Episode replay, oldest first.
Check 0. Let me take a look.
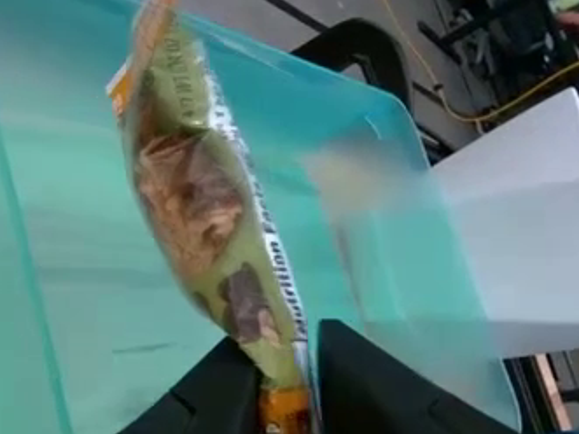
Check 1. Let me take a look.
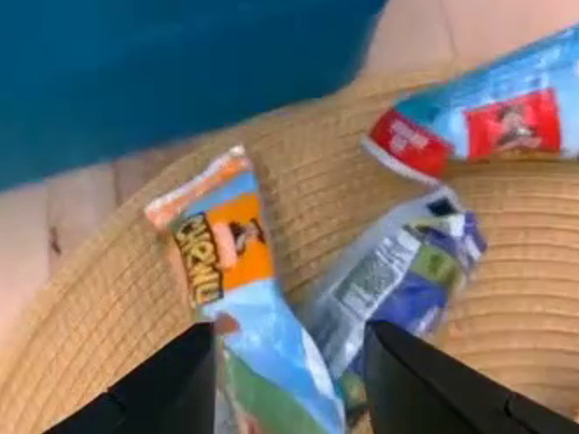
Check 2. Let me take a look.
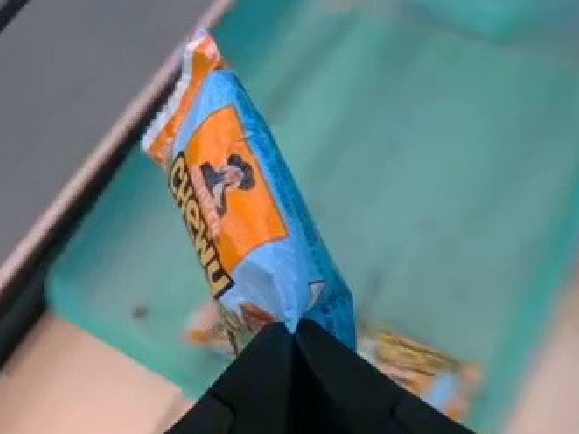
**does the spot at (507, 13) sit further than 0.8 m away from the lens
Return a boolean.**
false

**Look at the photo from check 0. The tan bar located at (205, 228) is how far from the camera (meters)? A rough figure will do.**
From where the picture was taken, the tan bar located at (205, 228) is about 0.09 m away.

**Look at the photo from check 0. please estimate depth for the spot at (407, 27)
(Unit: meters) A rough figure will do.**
The range from the camera to the spot at (407, 27) is 3.78 m.

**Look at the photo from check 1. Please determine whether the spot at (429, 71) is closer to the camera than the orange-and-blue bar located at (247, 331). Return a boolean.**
false

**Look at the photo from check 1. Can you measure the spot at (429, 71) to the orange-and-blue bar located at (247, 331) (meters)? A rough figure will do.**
As the crow flies, the spot at (429, 71) to the orange-and-blue bar located at (247, 331) is 0.11 m.

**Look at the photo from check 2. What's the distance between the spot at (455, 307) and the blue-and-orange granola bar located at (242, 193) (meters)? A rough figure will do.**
In the real scene, the spot at (455, 307) and the blue-and-orange granola bar located at (242, 193) are separated by 0.19 m, point to point.

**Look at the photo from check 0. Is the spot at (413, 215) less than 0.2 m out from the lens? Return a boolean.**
false

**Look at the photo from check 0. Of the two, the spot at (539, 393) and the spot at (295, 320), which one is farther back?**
Of the spot at (539, 393) and the spot at (295, 320), the one sitting further away is the spot at (539, 393).

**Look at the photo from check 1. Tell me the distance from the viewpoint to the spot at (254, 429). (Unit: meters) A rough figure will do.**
Measured from the camera, the spot at (254, 429) is 0.14 m away.

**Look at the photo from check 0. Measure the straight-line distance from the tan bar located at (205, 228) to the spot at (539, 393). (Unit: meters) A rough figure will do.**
The Euclidean distance from the tan bar located at (205, 228) to the spot at (539, 393) measures 0.50 m.

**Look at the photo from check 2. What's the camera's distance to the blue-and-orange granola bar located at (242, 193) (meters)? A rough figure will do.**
The depth of the blue-and-orange granola bar located at (242, 193) is 0.12 m.

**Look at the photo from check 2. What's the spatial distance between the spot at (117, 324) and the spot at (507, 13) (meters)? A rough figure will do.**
The estimated distance from the spot at (507, 13) to the spot at (117, 324) is 0.27 m.

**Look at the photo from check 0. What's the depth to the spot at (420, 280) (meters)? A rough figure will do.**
The distance from the camera to the spot at (420, 280) is 0.32 m.

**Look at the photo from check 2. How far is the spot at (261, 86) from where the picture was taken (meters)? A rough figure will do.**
Relative to the camera, the spot at (261, 86) sits at a depth of 0.35 m.

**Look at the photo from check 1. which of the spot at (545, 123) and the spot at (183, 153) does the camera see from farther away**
Measured from the camera, the farther of the spot at (545, 123) and the spot at (183, 153) is the spot at (183, 153).

